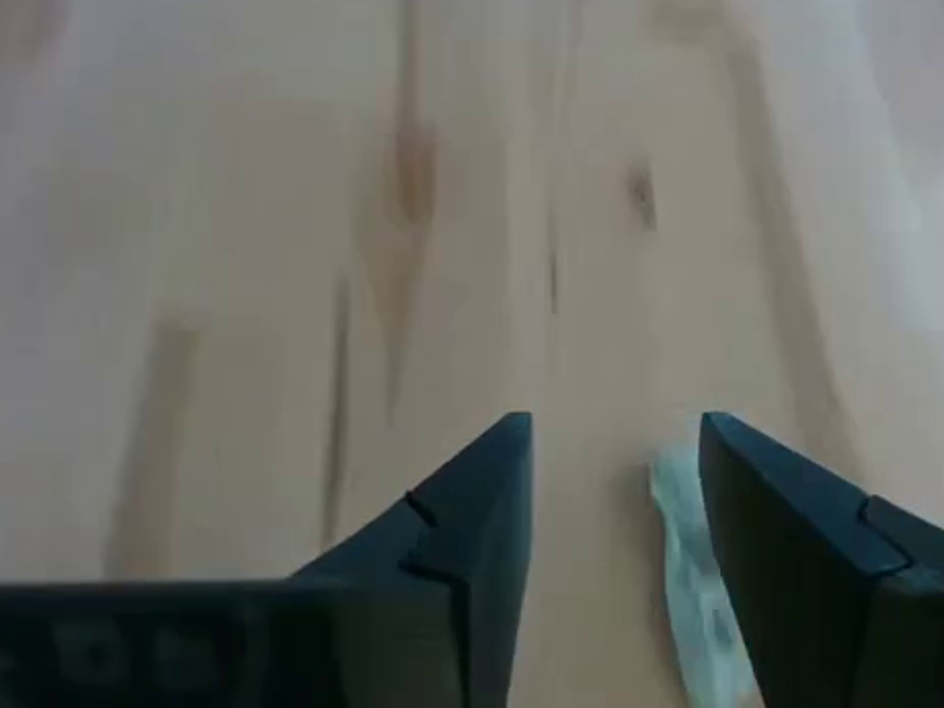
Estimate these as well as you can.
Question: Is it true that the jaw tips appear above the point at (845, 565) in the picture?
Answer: Yes

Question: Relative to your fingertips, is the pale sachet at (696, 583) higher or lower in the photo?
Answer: Lower

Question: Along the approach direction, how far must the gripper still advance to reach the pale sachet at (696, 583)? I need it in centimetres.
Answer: 2.9

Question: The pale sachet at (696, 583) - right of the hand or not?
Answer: Yes

